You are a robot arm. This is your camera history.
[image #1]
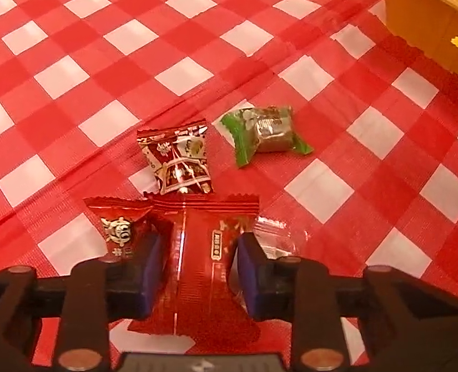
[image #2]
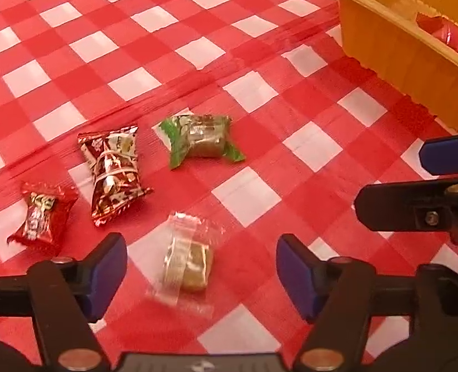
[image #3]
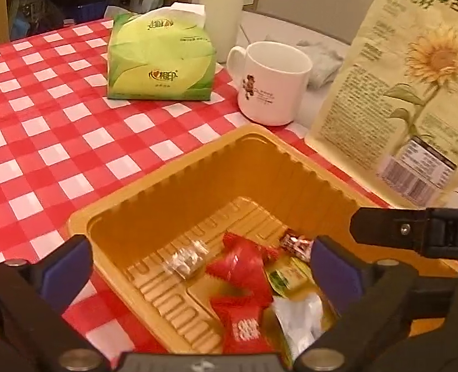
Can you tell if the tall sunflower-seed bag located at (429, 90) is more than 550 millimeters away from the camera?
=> No.
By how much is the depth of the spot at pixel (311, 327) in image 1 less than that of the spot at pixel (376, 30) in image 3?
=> 350 millimeters.
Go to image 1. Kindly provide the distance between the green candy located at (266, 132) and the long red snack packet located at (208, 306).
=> 100 millimeters.
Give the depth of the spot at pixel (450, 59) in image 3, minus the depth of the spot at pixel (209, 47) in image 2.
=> 95 millimeters.
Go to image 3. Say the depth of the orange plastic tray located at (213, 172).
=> 379 millimeters.
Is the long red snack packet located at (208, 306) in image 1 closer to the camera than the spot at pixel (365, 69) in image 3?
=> Yes.
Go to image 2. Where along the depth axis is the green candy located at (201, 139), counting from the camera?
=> 224 millimeters.
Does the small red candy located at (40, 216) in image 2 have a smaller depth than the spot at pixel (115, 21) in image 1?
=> Yes.
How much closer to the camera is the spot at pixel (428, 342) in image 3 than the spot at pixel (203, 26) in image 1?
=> 203 millimeters.
